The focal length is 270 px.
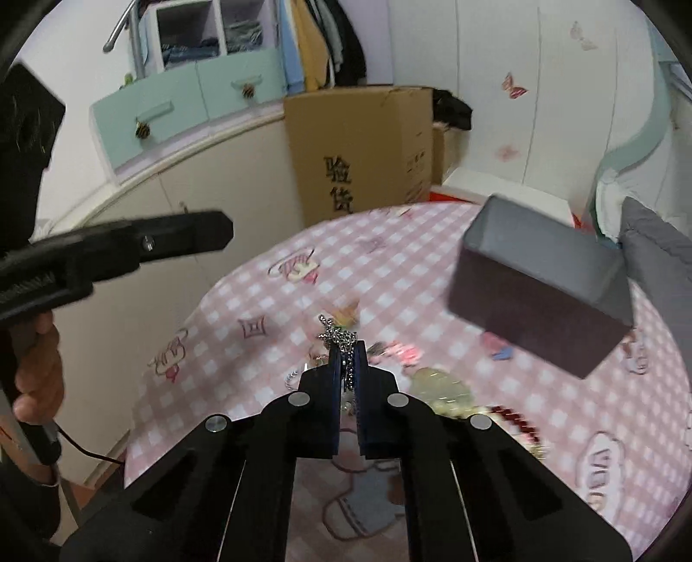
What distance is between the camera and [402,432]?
6.8cm

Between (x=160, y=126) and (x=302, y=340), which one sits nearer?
(x=302, y=340)

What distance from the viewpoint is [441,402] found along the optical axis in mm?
146

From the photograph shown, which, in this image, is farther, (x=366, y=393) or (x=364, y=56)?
(x=364, y=56)

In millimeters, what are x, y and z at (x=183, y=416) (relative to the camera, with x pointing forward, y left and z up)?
(149, 117, -98)

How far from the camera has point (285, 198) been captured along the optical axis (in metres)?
1.005

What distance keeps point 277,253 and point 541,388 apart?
0.891 ft

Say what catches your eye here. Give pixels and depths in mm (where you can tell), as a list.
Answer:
- pink checked tablecloth (241, 368): 179 mm
- silver chain (337, 335)

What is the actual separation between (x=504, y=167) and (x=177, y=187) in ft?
4.541

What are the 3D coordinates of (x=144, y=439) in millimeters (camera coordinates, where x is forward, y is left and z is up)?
(132, 152, -119)

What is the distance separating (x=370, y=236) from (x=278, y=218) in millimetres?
827

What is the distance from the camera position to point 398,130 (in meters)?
0.648

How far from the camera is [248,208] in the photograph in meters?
0.882

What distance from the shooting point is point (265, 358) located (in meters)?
0.185

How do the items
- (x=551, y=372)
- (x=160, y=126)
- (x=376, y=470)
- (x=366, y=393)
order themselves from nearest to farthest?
(x=366, y=393) → (x=376, y=470) → (x=551, y=372) → (x=160, y=126)

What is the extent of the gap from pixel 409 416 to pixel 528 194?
4.277 ft

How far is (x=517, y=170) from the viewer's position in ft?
3.402

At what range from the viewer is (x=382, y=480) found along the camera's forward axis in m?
0.118
